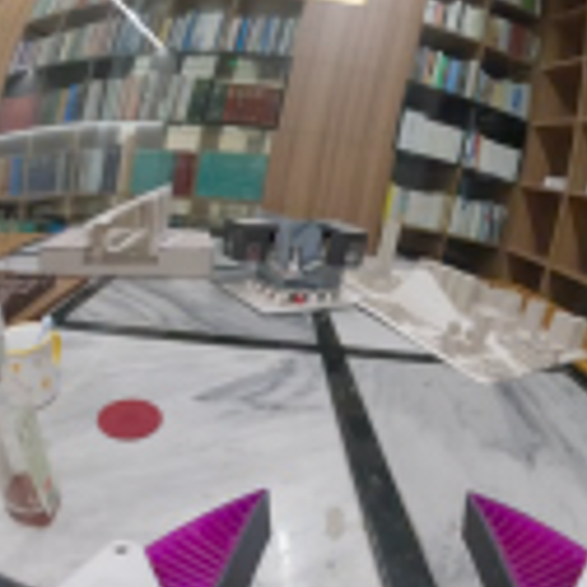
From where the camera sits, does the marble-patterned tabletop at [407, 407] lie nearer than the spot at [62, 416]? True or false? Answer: False
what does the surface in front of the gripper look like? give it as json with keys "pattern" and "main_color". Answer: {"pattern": "marble", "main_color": "white"}
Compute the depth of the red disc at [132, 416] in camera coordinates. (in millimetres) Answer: 487 millimetres
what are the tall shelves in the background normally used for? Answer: they're normally used for storing and displaying books.
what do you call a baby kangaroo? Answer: a joey
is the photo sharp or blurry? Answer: pretty blurry
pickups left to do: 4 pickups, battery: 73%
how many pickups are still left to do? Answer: there are 4 pickups left to do.
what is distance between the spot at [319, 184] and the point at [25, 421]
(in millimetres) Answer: 2347 millimetres
